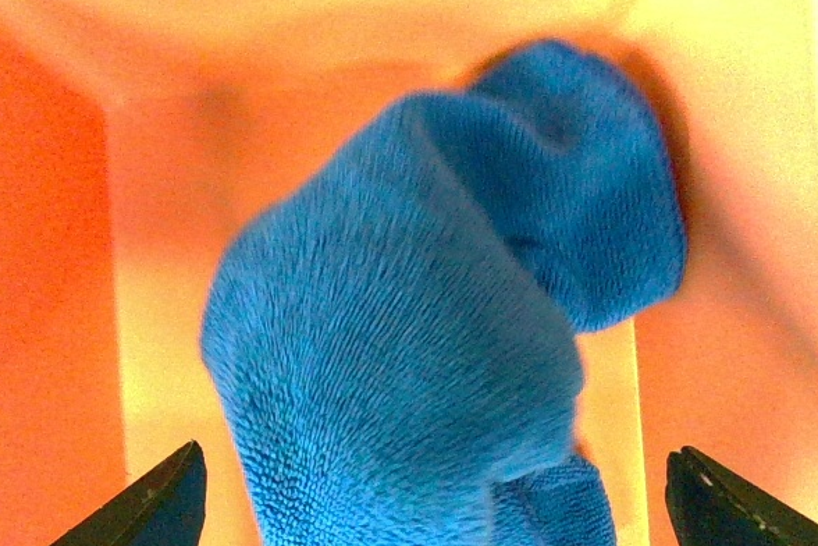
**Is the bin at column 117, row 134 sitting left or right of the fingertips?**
Left.

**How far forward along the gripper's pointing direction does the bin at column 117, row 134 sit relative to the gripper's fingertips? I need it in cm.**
Approx. 17 cm.

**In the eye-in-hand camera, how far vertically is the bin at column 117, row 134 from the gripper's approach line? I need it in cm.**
Up by 3 cm.

